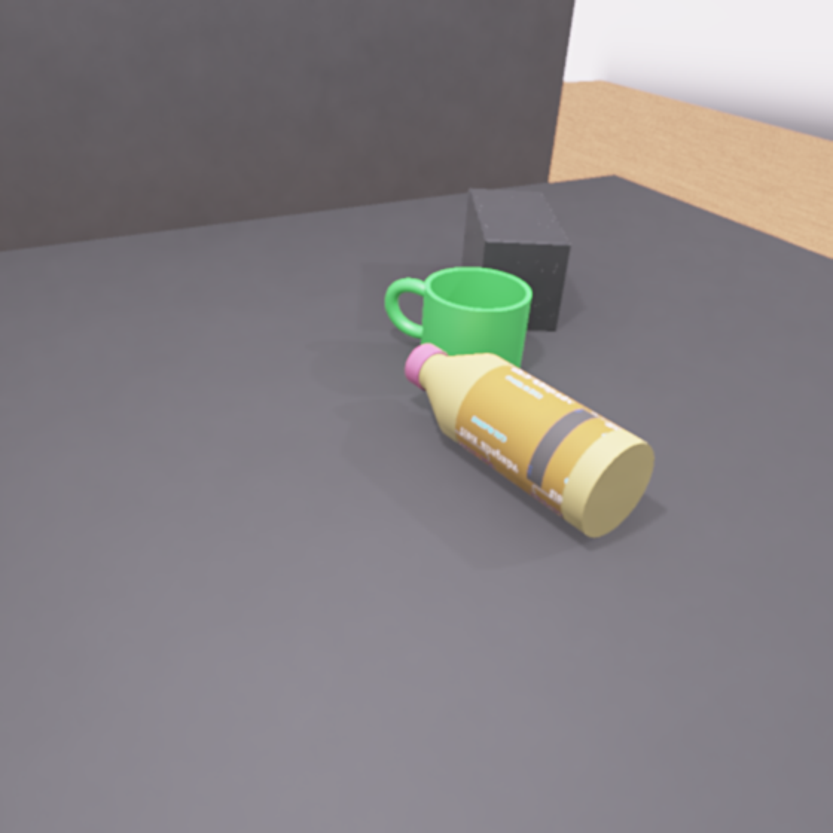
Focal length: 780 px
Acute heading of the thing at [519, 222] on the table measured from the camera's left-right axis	88 deg
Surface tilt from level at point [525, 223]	0 deg
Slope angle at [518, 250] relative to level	89 deg
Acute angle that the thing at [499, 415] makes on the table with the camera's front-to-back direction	41 deg
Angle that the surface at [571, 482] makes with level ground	70 deg
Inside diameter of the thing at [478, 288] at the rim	2.8 inches
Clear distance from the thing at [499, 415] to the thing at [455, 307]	0.7 inches
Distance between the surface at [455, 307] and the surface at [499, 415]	4.7 inches
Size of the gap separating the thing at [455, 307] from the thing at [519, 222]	1.0 inches
